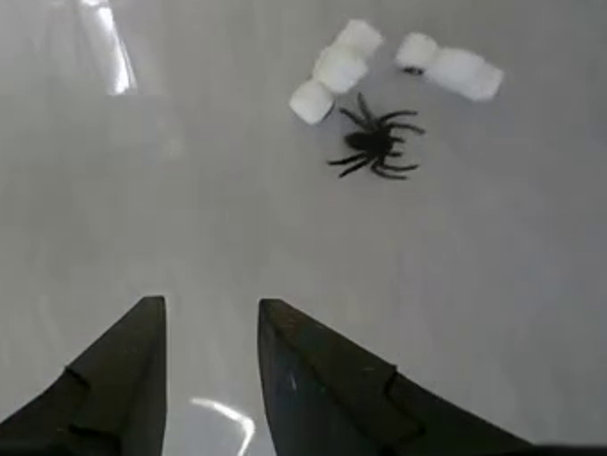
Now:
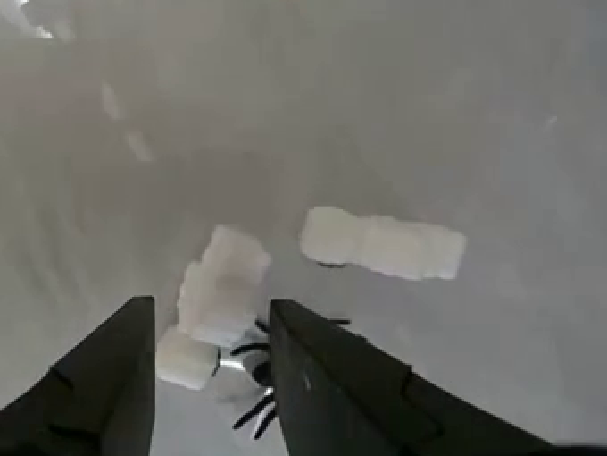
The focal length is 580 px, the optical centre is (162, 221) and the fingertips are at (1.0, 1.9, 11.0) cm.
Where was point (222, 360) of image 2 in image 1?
[334, 108]
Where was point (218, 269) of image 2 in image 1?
[349, 37]
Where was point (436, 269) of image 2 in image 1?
[483, 87]
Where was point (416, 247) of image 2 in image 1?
[472, 67]
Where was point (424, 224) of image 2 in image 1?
[479, 58]
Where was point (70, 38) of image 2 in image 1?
out of view
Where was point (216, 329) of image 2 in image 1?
[339, 73]
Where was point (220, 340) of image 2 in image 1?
[340, 83]
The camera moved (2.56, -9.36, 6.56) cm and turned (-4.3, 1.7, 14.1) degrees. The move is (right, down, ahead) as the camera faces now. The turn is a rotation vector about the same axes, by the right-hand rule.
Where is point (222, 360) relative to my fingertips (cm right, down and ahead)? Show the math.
Same point in image 1: (334, 108)
Lens distortion: small
With the camera's turn undone = (334, 108) rotated by (4.3, -1.7, -14.1) degrees = (281, 26)
Disparity in y = 26 - 360 = -334 px
Pixels from centre = 26 - 221 = -195 px
Depth = (focal length * move down - pixels from centre * move ahead) / disparity = (580 * (-9.36) - (-195) * 6.56) / (-334) = (-5428.8 - (-1279.2)) / (-334) = -4149.6 / (-334) = 12.4 cm
Right of the camera = (x - centre x) * depth / focal length = (222 - 162) * 12.4 / 580 = 1.3 cm
Down from the camera = (y - centre y) * depth / focal length = (360 - 221) * 12.4 / 580 = 3.0 cm
Offset = (right, down, depth) - fingertips = (1.3, 3.0, 12.4) - (1.0, 1.9, 11.0) = (0.3, 1.1, 1.4) cm
If I closed now, would that point be between the fingertips? maybe
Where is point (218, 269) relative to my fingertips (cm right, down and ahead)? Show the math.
Same point in image 1: (349, 37)
Lens distortion: small
With the camera's turn undone = (349, 37) rotated by (4.3, -1.7, -14.1) degrees = (279, -49)
Disparity in y = -49 - 269 = -318 px
Pixels from centre = -49 - 221 = -270 px
Depth = (focal length * move down - pixels from centre * move ahead) / disparity = (580 * (-9.36) - (-270) * 6.56) / (-318) = (-5428.8 - (-1771.2)) / (-318) = -3657.6 / (-318) = 11.5 cm
Right of the camera = (x - centre x) * depth / focal length = (218 - 162) * 11.5 / 580 = 1.1 cm
Down from the camera = (y - centre y) * depth / focal length = (269 - 221) * 11.5 / 580 = 1.0 cm
Offset = (right, down, depth) - fingertips = (1.1, 1.0, 11.5) - (1.0, 1.9, 11.0) = (0.1, -0.9, 0.5) cm
If I closed now, would that point be between the fingertips? maybe
